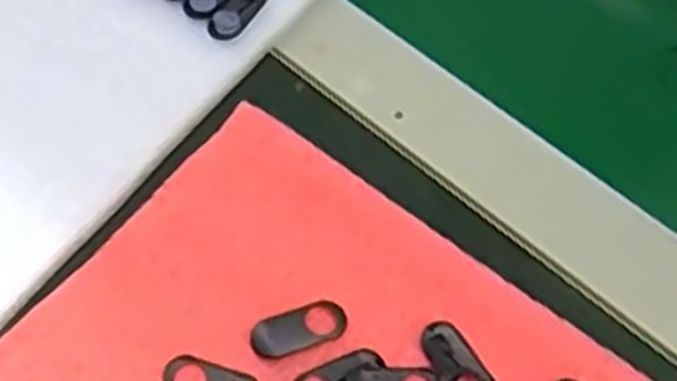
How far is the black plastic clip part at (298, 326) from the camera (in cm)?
32.9
